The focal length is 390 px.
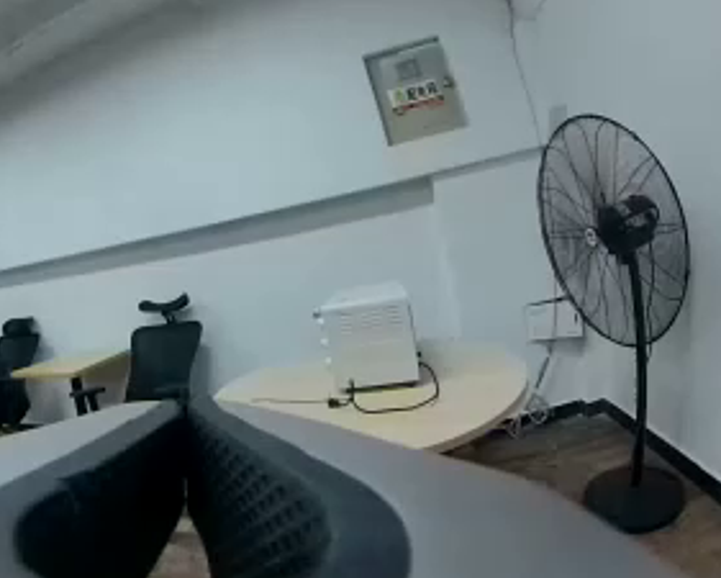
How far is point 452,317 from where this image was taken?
8.015ft

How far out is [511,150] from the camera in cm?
224.9

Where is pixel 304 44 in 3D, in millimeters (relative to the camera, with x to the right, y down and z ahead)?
(-249, -1502, 2156)

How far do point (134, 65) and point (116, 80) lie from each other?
0.606ft

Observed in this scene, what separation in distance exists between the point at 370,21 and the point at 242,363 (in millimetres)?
2305

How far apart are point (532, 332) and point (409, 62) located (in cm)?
168.4

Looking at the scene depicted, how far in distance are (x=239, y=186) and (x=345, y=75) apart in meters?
0.942

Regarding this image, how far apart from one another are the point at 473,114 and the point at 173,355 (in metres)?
2.332

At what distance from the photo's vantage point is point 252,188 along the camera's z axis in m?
2.263

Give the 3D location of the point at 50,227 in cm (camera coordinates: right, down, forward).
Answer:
(-228.7, -38.6, 225.8)

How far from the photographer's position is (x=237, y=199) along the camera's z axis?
2.272 meters

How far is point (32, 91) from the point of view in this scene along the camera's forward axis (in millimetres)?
2097

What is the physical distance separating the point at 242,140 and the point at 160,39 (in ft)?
3.397

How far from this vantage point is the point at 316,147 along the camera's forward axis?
88.23 inches

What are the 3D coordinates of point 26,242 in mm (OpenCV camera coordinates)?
(-2561, -259, 2274)

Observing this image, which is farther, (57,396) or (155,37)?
(57,396)

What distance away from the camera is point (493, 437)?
225.8cm

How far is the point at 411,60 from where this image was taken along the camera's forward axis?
2.184 metres

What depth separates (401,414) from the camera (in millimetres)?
1064
